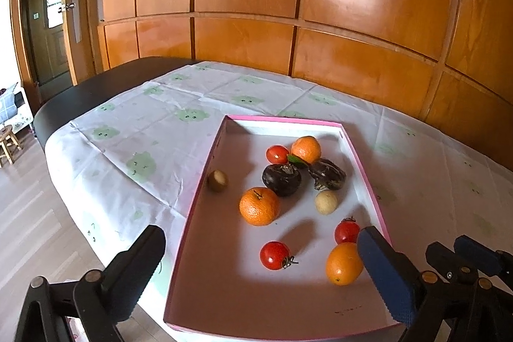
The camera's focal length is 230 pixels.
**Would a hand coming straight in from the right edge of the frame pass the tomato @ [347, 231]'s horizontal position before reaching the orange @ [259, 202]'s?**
Yes

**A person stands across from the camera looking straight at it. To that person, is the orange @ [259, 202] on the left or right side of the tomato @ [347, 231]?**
Right

